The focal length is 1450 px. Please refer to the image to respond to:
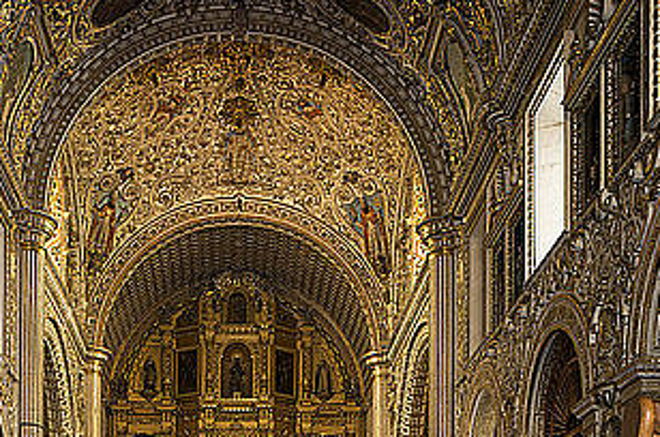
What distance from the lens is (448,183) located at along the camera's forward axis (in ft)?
71.1

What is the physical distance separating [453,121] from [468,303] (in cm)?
263

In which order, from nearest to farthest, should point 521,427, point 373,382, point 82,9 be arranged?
point 521,427 < point 82,9 < point 373,382

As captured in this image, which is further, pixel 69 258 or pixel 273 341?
pixel 273 341

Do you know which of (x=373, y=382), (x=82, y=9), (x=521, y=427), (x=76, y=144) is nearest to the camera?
(x=521, y=427)

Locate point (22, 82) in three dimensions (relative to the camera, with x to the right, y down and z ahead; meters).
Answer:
(-4.30, -1.91, 20.13)

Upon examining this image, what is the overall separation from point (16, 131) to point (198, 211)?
10.3 m

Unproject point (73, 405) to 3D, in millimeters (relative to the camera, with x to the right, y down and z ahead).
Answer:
(-5305, 3885, 29655)

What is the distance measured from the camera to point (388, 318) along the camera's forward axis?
99.8ft

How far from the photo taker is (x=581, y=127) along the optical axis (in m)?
14.5

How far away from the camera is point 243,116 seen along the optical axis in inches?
1104

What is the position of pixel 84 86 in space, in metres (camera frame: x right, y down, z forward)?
(-3.64, -1.96, 21.43)

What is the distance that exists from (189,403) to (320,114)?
1241 cm

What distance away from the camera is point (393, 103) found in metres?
21.7

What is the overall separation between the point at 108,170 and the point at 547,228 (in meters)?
14.3

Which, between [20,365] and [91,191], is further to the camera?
[91,191]

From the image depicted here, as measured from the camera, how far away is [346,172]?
2887 centimetres

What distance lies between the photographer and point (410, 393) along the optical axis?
28572mm

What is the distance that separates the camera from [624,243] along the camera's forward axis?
12.2m

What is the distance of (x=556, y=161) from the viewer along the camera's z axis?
16.1 metres

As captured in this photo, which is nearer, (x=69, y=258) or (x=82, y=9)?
(x=82, y=9)

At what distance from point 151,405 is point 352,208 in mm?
10379

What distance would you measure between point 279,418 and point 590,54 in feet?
81.4
